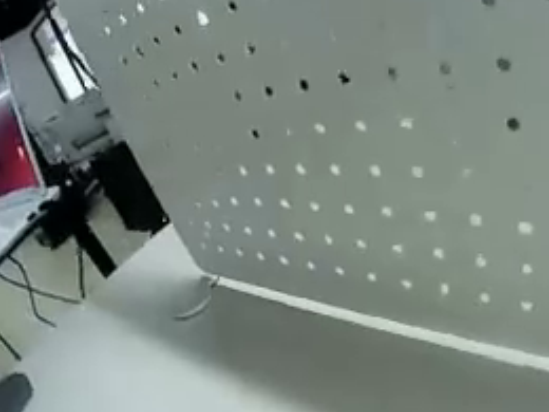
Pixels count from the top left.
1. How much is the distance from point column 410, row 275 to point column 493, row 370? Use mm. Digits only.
80
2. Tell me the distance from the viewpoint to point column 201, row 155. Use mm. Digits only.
324
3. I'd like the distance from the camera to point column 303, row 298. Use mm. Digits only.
368
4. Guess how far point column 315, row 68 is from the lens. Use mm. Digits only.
215
